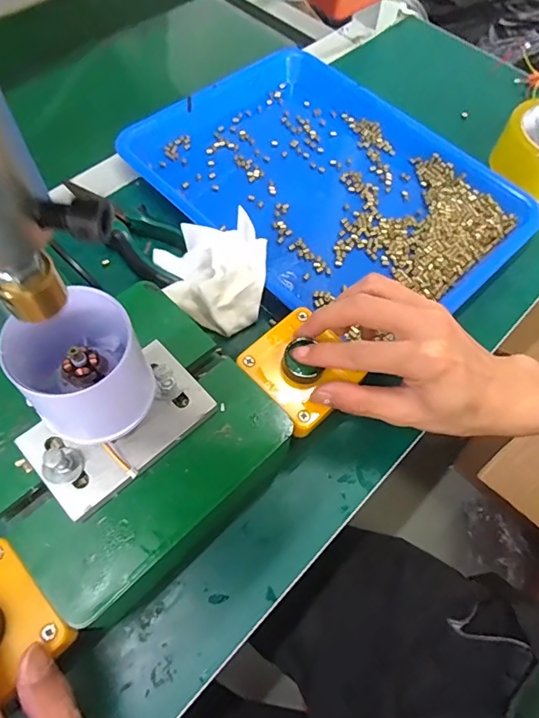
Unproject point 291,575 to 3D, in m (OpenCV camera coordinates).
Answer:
(0.014, 0.141, 0.310)

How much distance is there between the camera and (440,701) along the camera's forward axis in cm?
38.4

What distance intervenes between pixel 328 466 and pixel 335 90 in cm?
40.0

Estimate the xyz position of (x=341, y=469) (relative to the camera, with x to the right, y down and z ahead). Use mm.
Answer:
(52, 80, 342)

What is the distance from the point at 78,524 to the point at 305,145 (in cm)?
40.6

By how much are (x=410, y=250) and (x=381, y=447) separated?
0.613 ft

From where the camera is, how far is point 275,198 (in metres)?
0.45

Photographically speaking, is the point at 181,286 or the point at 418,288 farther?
the point at 418,288

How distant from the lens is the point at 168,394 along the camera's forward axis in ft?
0.94

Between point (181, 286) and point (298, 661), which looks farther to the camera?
point (298, 661)

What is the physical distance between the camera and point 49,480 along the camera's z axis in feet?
0.85

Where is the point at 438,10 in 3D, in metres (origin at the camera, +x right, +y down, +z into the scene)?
(0.245, -0.506, 0.690)

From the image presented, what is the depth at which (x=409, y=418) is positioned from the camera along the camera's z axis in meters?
0.29

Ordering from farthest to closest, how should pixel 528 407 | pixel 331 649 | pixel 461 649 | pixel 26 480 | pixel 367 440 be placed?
pixel 331 649
pixel 461 649
pixel 367 440
pixel 528 407
pixel 26 480

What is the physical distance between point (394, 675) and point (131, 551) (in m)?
0.29

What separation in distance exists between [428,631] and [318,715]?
0.431ft

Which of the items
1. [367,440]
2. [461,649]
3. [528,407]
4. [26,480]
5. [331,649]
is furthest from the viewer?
[331,649]

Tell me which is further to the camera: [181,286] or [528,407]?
[181,286]

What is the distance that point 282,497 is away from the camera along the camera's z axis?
0.33m

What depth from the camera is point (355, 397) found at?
0.977 ft

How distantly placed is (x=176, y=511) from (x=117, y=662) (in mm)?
103

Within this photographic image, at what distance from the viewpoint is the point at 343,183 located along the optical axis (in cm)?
46.5

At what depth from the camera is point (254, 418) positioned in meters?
0.30
